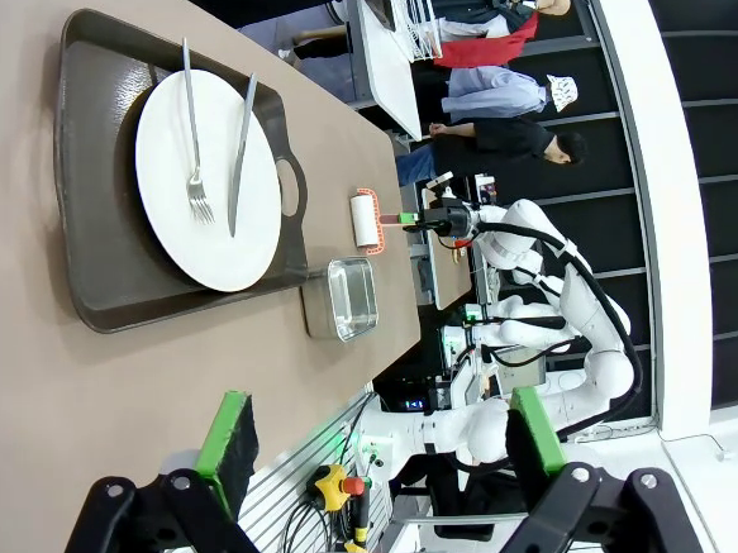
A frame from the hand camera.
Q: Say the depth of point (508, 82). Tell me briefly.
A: The depth of point (508, 82) is 244.2 cm.
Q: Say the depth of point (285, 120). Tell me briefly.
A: The depth of point (285, 120) is 64.5 cm.
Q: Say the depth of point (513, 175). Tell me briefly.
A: The depth of point (513, 175) is 451.2 cm.
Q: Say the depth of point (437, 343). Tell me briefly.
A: The depth of point (437, 343) is 208.1 cm.
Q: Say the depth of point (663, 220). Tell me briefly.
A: The depth of point (663, 220) is 386.7 cm.
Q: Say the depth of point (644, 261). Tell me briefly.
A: The depth of point (644, 261) is 417.7 cm.
